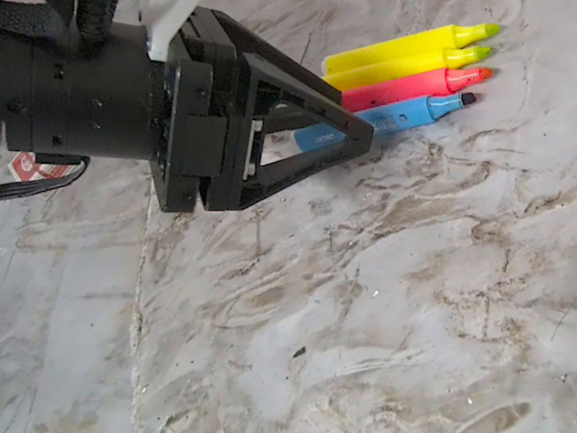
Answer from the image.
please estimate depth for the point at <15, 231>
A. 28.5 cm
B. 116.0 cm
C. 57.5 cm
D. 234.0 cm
C
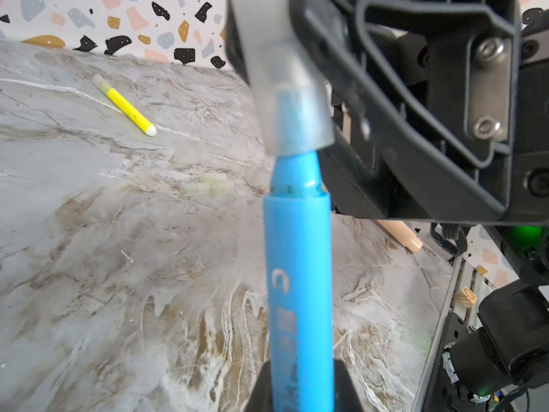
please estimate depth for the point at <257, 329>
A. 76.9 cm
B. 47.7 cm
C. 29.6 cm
C
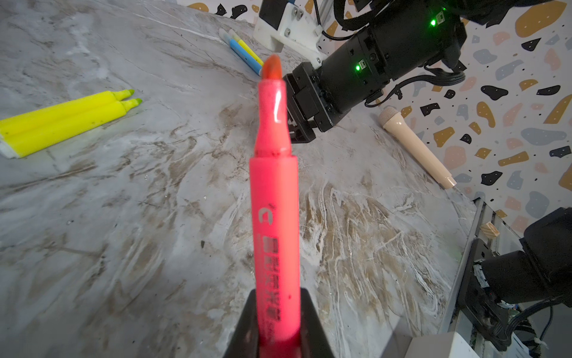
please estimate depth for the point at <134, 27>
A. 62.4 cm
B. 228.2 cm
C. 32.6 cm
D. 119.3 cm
C
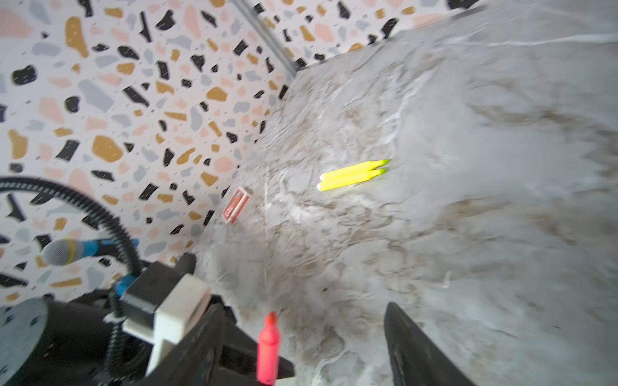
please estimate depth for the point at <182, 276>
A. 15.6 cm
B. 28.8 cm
A
